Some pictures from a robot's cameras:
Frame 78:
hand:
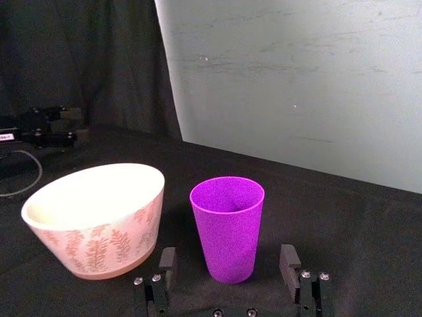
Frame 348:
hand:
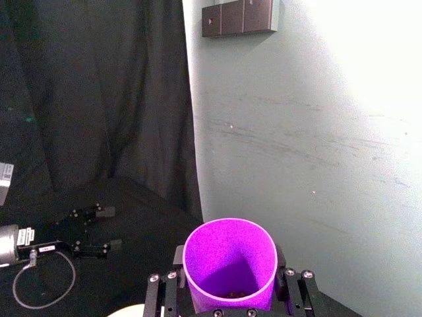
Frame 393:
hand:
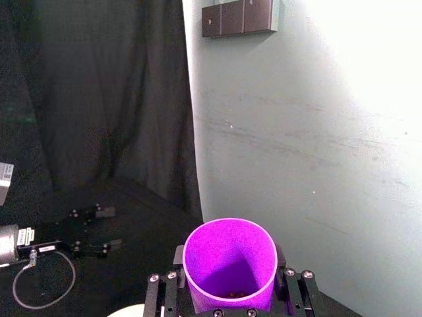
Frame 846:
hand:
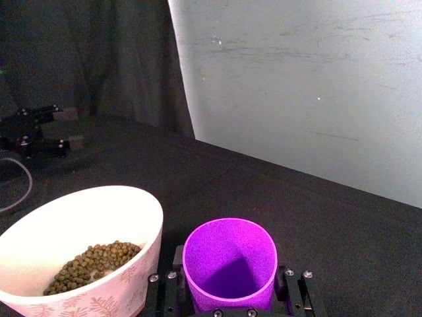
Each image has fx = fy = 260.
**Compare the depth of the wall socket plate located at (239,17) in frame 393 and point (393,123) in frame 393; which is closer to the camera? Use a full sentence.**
Comparing the wall socket plate located at (239,17) in frame 393 with point (393,123) in frame 393, the nearer to the camera is point (393,123) in frame 393.

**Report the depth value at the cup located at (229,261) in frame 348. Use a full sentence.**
The camera sees the cup located at (229,261) in frame 348 at a depth of 165 mm.

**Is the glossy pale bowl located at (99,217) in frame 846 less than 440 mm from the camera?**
yes

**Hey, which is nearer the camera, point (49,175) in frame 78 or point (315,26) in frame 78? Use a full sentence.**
When point (49,175) in frame 78 and point (315,26) in frame 78 are compared by distance to the camera, the closer is point (49,175) in frame 78.

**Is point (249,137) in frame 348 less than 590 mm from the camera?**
no

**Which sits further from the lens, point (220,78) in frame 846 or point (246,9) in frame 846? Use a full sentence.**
Ranking point (246,9) in frame 846 and point (220,78) in frame 846 by depth, the farther comes out as point (220,78) in frame 846.

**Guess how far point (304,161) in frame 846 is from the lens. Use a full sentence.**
The z-distance from the camera to point (304,161) in frame 846 is 742 mm.

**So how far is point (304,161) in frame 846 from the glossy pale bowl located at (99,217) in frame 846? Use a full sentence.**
A straight line from point (304,161) in frame 846 to the glossy pale bowl located at (99,217) in frame 846 would be 611 mm long.

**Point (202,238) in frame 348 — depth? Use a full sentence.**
Point (202,238) in frame 348 has a depth from the camera of 158 mm.

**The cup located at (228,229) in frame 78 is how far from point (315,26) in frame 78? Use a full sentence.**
From point (315,26) in frame 78 to the cup located at (228,229) in frame 78 it is 614 mm.

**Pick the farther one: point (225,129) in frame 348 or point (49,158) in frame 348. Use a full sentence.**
Checking point (225,129) in frame 348 against point (49,158) in frame 348, the farther from the camera turns out to be point (225,129) in frame 348.

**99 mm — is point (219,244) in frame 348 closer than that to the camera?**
no

